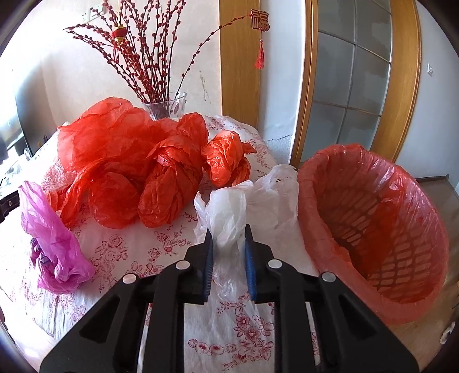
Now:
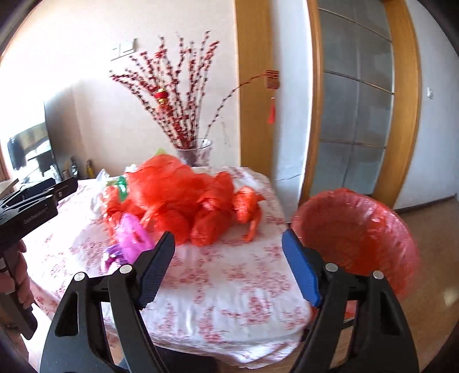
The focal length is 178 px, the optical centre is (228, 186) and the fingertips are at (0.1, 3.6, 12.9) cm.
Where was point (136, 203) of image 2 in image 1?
[68, 168]
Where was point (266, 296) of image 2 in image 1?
[264, 314]
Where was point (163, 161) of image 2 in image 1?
[108, 106]
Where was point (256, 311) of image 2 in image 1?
[248, 342]
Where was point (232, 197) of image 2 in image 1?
[203, 147]
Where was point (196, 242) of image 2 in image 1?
[147, 219]
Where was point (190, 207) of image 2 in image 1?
[142, 167]
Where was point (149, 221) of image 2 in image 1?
[81, 193]
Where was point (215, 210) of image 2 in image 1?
[175, 165]
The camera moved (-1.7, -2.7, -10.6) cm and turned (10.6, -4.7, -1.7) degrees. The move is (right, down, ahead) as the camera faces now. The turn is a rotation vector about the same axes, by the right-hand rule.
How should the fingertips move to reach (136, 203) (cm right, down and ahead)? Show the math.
Same point in image 1: (68, 168)
Lens distortion: too large to triangulate
Depth by eye ≈ 25.9 cm
Right of the camera ≈ -14.9 cm
Down from the camera ≈ 2.8 cm
Offset = (right, down, depth) − fingertips = (-14.9, 2.8, 25.9) − (0.1, 3.6, 12.9) = (-15.0, -0.8, 13.0) cm
Between the fingers? no
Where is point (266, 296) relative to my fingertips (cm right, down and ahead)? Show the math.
Same point in image 1: (264, 314)
Lens distortion: large, but it has little effect on this depth
Corrected for the turn = (264, 314) rotated by (-10.6, 4.7, 1.7) degrees = (282, 378)
Disparity in y = 378 − 296 = 82 px
Pixels from centre = 378 − 186 = 192 px
Depth = (focal length × move down − pixels from centre × move ahead) ÷ disparity = (178 × (-2.7) − 192 × (-10.6)) ÷ 82 = (-480.6 − (-2035.2)) ÷ 82 = 1554.6 ÷ 82 = 19.0 cm
Right of the camera ≈ 4.8 cm
Down from the camera ≈ 14.0 cm
Offset = (right, down, depth) − fingertips = (4.8, 14.0, 19.0) − (0.1, 3.6, 12.9) = (4.7, 10.4, 6.1) cm
Between the fingers? no
